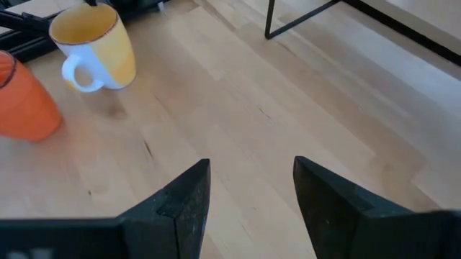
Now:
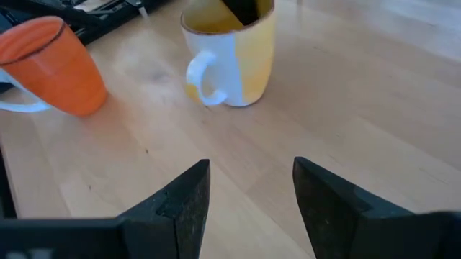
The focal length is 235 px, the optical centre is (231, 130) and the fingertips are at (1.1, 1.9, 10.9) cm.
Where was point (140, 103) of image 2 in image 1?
[91, 137]
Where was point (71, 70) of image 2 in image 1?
[23, 108]
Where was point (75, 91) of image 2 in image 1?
[26, 125]
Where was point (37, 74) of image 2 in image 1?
out of view
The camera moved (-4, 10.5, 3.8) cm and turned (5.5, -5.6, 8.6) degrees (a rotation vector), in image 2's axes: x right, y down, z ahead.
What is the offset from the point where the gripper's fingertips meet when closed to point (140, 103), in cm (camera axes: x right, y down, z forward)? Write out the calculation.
In image 1: (91, 137)
Lens distortion: small
Without the rotation = (91, 137) rotated by (-5.5, 5.6, -8.6) degrees = (123, 177)
Disparity in y = 177 - 103 = 74 px
Pixels from centre = 177 - 130 = 47 px
Depth = (focal length * move down - pixels from centre * move ahead) / disparity = (235 * 10.5 - 47 * 3.8) / 74 = (2467.5 - 178.6) / 74 = 2288.9 / 74 = 30.9 cm
Right of the camera = (x - centre x) * depth / focal length = (140 - 231) * 30.9 / 235 = -12.0 cm
Down from the camera = (y - centre y) * depth / focal length = (103 - 130) * 30.9 / 235 = -3.6 cm
Offset = (right, down, depth) - fingertips = (-12.0, -3.6, 30.9) - (1.1, 1.9, 10.9) = (-13.1, -5.5, 20.0) cm
Is that point where the fingertips would close? no
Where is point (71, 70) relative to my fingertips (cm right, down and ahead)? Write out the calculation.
In image 1: (23, 108)
Lens distortion: small
Without the rotation = (23, 108) rotated by (-5.5, 5.6, -8.6) degrees = (61, 159)
Disparity in y = 159 - 70 = 89 px
Pixels from centre = 159 - 130 = 29 px
Depth = (focal length * move down - pixels from centre * move ahead) / disparity = (235 * 10.5 - 29 * 3.8) / 89 = (2467.5 - 110.2) / 89 = 2357.3 / 89 = 26.5 cm
Right of the camera ~ -18.2 cm
Down from the camera ~ -6.9 cm
Offset = (right, down, depth) - fingertips = (-18.2, -6.9, 26.5) - (1.1, 1.9, 10.9) = (-19.3, -8.8, 15.6) cm
Is that point where the fingertips would close? no
